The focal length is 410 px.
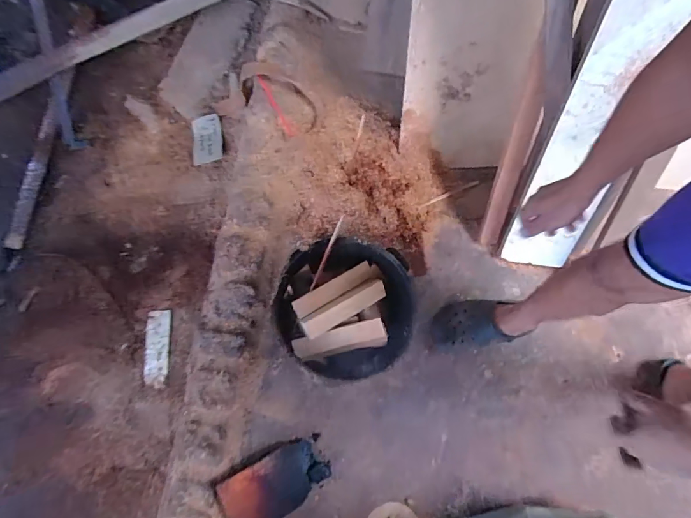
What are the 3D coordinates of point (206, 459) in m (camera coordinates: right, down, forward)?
(-0.284, 0.410, 0.836)

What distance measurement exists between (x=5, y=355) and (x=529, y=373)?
4.718 ft

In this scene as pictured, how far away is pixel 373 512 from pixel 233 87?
1.19 metres

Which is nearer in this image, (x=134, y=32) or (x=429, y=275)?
(x=429, y=275)

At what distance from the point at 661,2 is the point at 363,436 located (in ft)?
3.13

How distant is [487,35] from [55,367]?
57.37 inches

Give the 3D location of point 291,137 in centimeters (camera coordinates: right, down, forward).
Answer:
(-13.5, -30.5, 102.6)

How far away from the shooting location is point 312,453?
0.86 m

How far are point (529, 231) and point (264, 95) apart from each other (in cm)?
72.9

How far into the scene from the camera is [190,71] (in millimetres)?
1273

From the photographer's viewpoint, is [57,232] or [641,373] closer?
[641,373]

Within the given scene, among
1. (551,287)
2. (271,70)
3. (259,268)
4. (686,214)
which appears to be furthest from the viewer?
(271,70)

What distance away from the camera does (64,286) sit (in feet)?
4.03

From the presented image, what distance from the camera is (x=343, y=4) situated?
1.13 meters

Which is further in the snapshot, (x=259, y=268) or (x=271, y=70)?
(x=271, y=70)

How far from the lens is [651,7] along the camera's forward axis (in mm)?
666

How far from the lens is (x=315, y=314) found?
0.76 metres

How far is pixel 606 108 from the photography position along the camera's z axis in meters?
0.77

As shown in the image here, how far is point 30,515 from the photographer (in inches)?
42.93

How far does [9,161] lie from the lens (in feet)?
4.59

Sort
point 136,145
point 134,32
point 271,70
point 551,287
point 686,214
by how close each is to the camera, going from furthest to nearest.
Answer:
1. point 136,145
2. point 134,32
3. point 271,70
4. point 551,287
5. point 686,214

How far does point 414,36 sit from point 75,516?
147.8cm

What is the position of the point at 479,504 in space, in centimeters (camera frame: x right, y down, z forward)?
(28.5, 52.4, 87.1)
